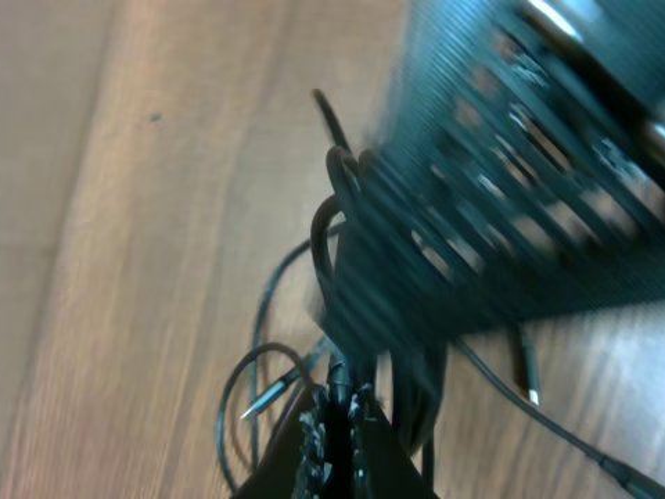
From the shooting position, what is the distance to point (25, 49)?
0.336 metres

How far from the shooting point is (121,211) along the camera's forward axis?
36.8cm

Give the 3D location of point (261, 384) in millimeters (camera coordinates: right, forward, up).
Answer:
(-49, 309, -92)

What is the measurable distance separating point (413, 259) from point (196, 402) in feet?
0.978

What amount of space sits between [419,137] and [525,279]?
0.086ft

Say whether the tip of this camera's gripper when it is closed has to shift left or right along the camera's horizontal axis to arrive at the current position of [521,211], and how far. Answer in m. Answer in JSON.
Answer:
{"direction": "right", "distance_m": 0.025}

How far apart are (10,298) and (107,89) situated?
0.622 feet

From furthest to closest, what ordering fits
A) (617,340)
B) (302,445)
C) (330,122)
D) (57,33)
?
(57,33)
(330,122)
(617,340)
(302,445)

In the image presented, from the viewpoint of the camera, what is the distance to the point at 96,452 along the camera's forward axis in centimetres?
35.9

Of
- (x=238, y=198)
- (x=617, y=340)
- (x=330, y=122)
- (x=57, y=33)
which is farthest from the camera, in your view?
(x=57, y=33)

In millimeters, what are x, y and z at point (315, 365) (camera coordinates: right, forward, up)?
(-11, 295, -76)

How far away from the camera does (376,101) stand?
294mm

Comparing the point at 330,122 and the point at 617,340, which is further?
the point at 330,122

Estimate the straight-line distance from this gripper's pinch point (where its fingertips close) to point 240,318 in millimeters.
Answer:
234

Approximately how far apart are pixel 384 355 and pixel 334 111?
0.814 ft

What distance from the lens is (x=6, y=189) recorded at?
1.140ft

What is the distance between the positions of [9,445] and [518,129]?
491mm

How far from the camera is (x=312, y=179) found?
30.7cm

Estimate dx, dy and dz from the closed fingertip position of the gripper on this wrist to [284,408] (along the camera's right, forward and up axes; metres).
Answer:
(-0.034, 0.206, -0.072)

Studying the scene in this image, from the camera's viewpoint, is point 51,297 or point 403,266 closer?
point 403,266

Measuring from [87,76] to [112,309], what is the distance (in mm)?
196

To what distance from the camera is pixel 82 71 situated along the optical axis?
37.6 cm

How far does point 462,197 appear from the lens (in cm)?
6.7

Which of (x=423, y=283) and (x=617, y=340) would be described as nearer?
(x=423, y=283)

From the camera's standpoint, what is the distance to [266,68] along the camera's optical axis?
1.075 ft

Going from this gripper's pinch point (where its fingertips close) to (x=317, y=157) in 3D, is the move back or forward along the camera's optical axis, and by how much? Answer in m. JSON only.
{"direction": "forward", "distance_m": 0.212}

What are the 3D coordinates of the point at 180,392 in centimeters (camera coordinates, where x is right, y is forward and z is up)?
(-11.1, 33.3, -10.5)
